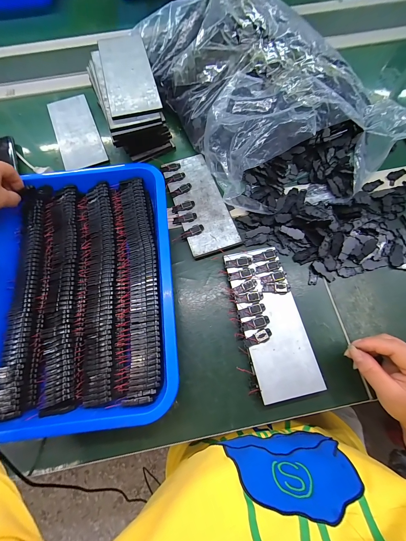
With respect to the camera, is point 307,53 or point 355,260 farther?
point 307,53

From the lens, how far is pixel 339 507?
20.7 centimetres

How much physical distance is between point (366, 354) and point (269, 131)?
0.31m

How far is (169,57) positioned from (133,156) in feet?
0.68

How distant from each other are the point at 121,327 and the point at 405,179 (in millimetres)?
533

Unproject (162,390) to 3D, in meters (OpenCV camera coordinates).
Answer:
(-0.047, 0.140, 0.273)

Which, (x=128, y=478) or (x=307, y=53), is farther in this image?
(x=128, y=478)

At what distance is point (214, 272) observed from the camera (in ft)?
1.18

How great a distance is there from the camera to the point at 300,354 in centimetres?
30.3

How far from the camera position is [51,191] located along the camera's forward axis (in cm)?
38.3

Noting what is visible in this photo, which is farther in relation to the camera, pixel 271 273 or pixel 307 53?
pixel 307 53

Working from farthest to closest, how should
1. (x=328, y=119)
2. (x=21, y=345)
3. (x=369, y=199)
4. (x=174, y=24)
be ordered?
1. (x=174, y=24)
2. (x=369, y=199)
3. (x=328, y=119)
4. (x=21, y=345)

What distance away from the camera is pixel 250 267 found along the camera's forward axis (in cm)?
34.2

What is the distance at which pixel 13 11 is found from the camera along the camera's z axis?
0.67m

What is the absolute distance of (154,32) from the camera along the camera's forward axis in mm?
451

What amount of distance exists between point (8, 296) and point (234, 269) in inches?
13.33

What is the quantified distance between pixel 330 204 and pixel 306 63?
0.25 meters

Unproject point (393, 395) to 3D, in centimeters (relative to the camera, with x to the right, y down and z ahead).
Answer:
(20.3, 13.4, 25.0)

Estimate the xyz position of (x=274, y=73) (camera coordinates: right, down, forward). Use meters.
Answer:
(0.120, -0.331, 0.394)

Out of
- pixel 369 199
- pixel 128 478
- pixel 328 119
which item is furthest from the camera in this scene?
pixel 128 478

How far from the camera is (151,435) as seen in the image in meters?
0.29

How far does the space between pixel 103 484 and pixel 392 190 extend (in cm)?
130.1

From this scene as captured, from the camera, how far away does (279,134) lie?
32.9 centimetres
